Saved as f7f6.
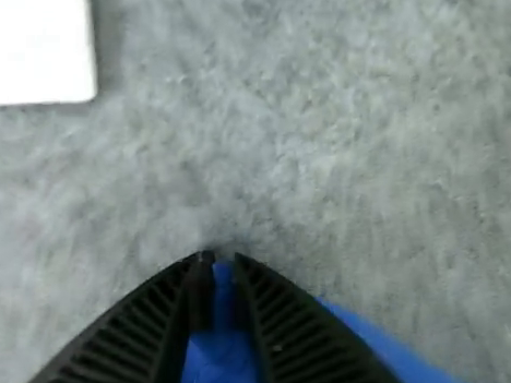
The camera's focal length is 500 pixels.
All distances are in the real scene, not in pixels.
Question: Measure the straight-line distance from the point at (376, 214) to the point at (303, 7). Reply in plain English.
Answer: The point at (303, 7) lies at a distance from the point at (376, 214) of about 0.053 m.

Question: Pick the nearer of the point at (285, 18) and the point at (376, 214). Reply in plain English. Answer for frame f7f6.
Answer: Of the two, the point at (285, 18) and the point at (376, 214), the one nearest the camera is the point at (285, 18).

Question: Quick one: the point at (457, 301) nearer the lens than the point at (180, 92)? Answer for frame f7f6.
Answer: No

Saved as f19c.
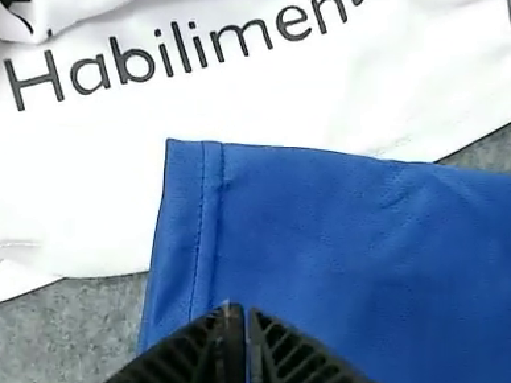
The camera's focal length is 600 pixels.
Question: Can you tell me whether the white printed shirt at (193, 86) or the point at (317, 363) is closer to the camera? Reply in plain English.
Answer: Of the white printed shirt at (193, 86) and the point at (317, 363), nearest the camera position is the point at (317, 363).

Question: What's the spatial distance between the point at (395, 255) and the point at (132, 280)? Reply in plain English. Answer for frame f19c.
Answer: The distance of the point at (395, 255) from the point at (132, 280) is about 0.085 m.

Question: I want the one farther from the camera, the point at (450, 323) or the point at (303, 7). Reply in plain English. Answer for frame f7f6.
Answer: Looking at the point at (450, 323) and the point at (303, 7), the one further back is the point at (450, 323).

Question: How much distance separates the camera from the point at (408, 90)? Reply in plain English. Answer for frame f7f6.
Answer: The distance from the camera to the point at (408, 90) comes out to 0.113 m.

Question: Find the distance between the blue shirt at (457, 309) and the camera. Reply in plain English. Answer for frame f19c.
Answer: The range from the camera to the blue shirt at (457, 309) is 0.189 m.

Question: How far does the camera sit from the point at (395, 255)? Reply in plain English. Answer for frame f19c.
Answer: The depth of the point at (395, 255) is 0.192 m.

